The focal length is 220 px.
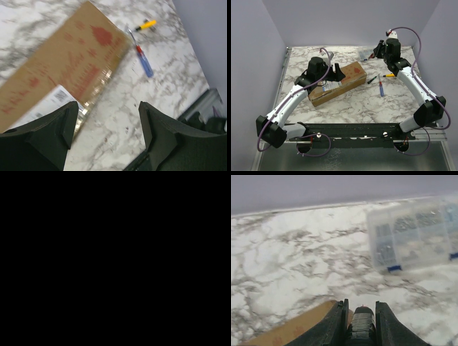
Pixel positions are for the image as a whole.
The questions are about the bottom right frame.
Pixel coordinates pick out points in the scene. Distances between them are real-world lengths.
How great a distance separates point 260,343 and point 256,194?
0.412 metres

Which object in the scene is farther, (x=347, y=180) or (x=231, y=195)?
(x=231, y=195)

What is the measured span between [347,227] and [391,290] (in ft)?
0.631

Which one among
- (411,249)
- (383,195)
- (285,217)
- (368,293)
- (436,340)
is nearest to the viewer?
(436,340)

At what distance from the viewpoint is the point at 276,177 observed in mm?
548

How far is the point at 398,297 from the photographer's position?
429mm

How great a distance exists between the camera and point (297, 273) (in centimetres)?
54.1

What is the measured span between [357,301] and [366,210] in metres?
0.226

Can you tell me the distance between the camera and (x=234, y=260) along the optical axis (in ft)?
2.070

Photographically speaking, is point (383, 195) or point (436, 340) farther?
point (383, 195)

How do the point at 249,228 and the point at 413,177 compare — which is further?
the point at 249,228

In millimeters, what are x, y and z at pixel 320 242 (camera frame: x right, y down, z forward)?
(-57, -42, 555)

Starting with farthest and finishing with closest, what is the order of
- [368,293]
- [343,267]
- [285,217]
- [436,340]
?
[285,217] > [343,267] > [368,293] > [436,340]

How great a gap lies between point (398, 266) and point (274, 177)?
35.5 centimetres

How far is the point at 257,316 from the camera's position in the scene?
529 mm

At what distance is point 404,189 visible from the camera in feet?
1.666

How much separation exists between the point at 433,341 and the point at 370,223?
0.885 ft

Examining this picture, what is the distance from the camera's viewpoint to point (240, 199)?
2.128ft

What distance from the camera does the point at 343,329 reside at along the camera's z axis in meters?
0.114

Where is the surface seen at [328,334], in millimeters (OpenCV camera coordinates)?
(-7, 30, 90)

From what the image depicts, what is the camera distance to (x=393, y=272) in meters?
0.455

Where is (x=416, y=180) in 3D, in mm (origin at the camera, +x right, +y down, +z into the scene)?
(157, -173, 481)

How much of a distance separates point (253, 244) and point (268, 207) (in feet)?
0.368
